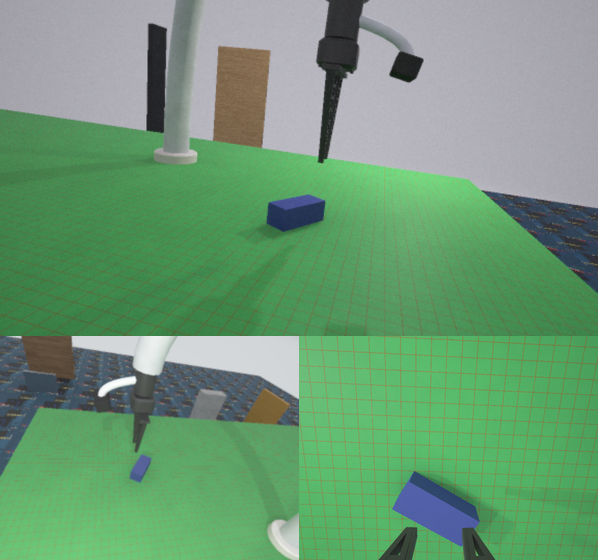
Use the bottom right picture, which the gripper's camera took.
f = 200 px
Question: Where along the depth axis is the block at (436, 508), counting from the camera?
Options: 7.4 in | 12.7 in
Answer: 7.4 in

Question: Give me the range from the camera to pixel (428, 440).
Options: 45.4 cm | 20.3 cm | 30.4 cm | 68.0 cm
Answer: 20.3 cm

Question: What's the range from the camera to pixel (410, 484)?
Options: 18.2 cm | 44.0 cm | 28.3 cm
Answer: 18.2 cm

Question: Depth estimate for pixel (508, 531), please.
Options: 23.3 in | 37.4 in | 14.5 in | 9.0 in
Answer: 9.0 in

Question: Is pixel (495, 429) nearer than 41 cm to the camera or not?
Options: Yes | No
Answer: Yes

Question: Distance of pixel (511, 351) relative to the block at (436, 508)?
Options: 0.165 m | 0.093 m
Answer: 0.165 m

